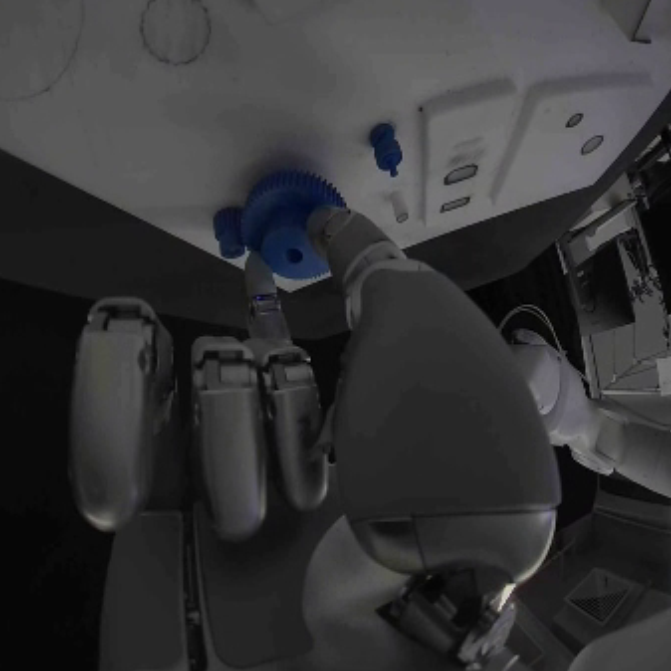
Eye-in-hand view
what is distance of the spot at (102, 267) to the camera Answer: 6.2 in
Say whether the small blue peg at (385, 144) is located less than 3 in from the camera that shot this. Answer: no
For the spot at (339, 92) and the spot at (458, 188), which is farther from the camera? Answer: the spot at (458, 188)
Please tell me the depth of the spot at (407, 150) as seen from the camera. Answer: 5.4 in
Estimate the camera's range to the spot at (345, 182). Answer: 6.0 in
